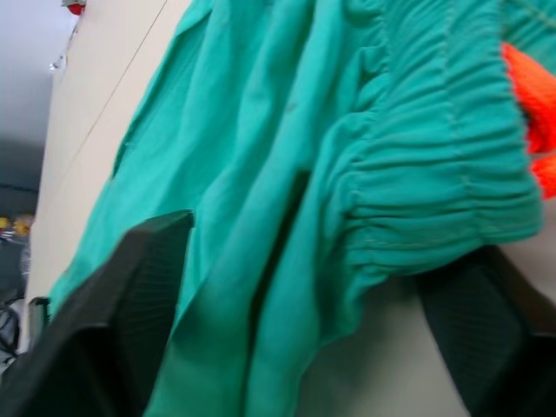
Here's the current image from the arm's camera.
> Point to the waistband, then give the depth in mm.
(434, 173), 62 millimeters
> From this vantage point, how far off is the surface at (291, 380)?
79 millimeters.
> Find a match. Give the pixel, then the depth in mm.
Can't see any match.
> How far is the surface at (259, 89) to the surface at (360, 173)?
48 millimeters.
